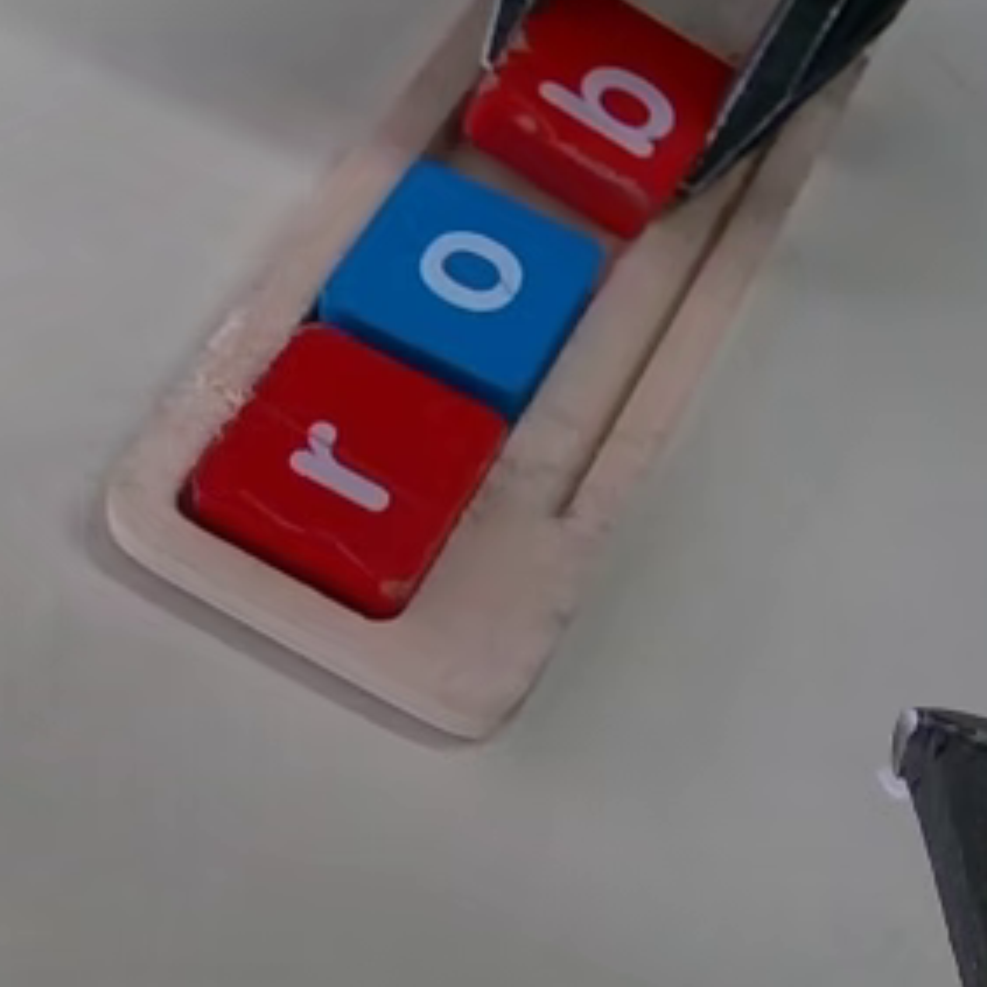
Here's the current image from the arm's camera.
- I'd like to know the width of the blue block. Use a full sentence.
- The blue block is approximately 3.2cm in width.
